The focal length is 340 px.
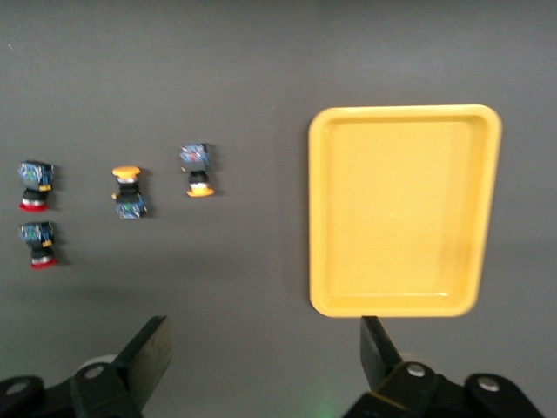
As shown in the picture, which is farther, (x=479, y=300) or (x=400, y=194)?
(x=479, y=300)

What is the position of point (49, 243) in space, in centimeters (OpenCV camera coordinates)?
(-39.2, 5.6, 56.4)

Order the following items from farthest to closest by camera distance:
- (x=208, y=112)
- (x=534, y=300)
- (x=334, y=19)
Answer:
(x=534, y=300), (x=208, y=112), (x=334, y=19)

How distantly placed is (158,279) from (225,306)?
4.98 inches

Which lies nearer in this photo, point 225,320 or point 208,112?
point 208,112

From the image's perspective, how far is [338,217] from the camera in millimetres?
537

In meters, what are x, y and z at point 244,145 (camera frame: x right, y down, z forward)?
(-0.057, -0.099, 0.518)

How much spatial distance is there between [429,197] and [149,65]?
467 mm

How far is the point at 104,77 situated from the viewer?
0.50m

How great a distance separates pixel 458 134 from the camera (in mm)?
494

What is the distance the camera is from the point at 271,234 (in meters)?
0.56

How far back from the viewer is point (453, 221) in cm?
53.0

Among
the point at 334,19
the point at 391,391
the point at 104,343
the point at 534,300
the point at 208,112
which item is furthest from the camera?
the point at 104,343

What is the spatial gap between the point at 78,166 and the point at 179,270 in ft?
0.77

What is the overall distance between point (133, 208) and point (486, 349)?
65.2cm

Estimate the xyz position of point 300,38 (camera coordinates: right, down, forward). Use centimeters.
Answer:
(2.8, -24.1, 47.2)

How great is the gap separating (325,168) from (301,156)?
0.137ft

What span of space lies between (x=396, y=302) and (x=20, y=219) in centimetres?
65.4

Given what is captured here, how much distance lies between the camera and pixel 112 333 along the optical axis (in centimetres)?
62.3

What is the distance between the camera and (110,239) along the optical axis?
0.57 meters

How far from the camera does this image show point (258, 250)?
0.56 meters

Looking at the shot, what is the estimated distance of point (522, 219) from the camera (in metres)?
0.53

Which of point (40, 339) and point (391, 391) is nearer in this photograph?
point (391, 391)
